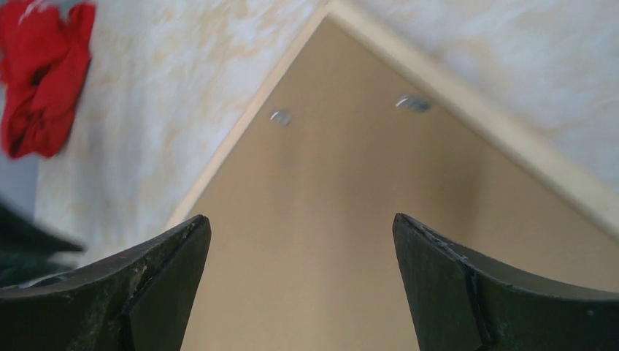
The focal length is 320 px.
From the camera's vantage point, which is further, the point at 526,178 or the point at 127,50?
the point at 127,50

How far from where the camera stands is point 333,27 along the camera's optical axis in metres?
0.269

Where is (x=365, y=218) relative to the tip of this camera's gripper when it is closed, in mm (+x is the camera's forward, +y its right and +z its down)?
(96, 47, 11)

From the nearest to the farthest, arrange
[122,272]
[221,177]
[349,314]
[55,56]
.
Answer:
[122,272]
[349,314]
[221,177]
[55,56]

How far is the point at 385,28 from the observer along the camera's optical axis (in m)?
0.246

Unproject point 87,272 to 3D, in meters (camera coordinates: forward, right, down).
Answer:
(0.081, -0.058, 0.025)

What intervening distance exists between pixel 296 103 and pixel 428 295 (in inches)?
8.31

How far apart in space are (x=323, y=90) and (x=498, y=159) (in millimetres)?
144

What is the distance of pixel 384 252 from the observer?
23.7cm

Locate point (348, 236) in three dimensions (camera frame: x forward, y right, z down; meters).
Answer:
(0.252, 0.031, 0.047)

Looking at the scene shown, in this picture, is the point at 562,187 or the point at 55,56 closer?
the point at 562,187

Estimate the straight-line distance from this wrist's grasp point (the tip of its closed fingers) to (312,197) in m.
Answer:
0.121

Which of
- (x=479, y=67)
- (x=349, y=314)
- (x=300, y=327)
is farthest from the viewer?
(x=300, y=327)

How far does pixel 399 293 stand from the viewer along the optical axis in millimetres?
229

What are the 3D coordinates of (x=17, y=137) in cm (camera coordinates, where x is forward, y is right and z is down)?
(47.7, -44.7, -6.1)

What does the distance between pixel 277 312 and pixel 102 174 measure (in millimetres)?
340

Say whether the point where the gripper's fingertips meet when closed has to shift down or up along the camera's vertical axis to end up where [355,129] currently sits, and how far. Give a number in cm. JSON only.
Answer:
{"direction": "up", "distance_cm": 5.9}

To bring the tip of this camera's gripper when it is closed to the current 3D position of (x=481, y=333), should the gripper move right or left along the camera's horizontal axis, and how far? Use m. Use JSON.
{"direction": "right", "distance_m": 0.045}

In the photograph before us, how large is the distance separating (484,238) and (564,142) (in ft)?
0.240

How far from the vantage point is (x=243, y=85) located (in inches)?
12.52

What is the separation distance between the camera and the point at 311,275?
267 millimetres

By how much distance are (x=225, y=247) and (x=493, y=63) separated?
0.908 feet

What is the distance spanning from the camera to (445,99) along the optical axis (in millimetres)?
220

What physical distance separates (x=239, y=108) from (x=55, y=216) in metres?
0.429

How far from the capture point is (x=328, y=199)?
26.2cm

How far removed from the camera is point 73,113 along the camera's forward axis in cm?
49.3

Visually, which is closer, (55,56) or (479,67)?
(479,67)
